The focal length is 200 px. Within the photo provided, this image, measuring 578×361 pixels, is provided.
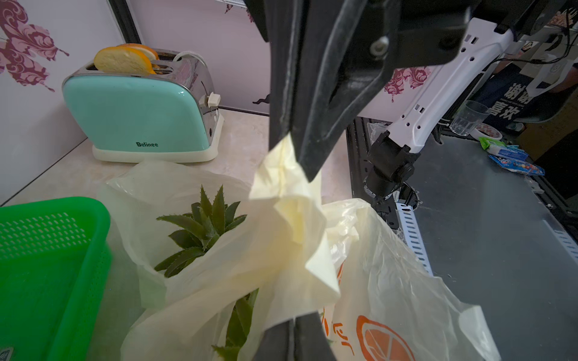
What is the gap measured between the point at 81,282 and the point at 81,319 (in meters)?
0.038

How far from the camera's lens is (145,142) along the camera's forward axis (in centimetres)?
45.0

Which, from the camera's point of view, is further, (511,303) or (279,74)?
(511,303)

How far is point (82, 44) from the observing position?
1.705 feet

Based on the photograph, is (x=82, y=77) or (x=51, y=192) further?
(x=51, y=192)

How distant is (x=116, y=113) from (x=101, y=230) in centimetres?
23.6

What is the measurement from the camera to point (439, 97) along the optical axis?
0.318m

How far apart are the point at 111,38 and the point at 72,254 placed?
1.895 ft

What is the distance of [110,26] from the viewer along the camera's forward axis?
58.1 centimetres

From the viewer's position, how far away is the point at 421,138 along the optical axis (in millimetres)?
353

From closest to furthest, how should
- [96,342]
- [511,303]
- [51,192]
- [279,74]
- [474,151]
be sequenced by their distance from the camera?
[279,74] → [96,342] → [511,303] → [51,192] → [474,151]

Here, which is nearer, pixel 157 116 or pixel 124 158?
pixel 157 116

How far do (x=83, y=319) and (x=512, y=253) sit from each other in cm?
73.6

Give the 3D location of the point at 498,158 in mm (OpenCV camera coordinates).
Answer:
(612, -39, 594)

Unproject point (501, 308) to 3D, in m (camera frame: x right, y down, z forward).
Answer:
(0.367, 0.223, 0.353)

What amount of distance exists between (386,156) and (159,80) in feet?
1.518

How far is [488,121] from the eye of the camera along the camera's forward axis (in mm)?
715

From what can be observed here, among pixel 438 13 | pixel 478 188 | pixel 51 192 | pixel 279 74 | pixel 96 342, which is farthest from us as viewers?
pixel 478 188

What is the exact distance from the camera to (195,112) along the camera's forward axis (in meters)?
0.426

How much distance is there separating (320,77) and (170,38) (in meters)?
0.787

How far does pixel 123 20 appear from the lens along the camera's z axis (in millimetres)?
591

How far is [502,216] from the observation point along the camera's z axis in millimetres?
482

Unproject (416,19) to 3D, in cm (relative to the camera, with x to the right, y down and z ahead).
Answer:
(5.5, -6.3, 8.8)
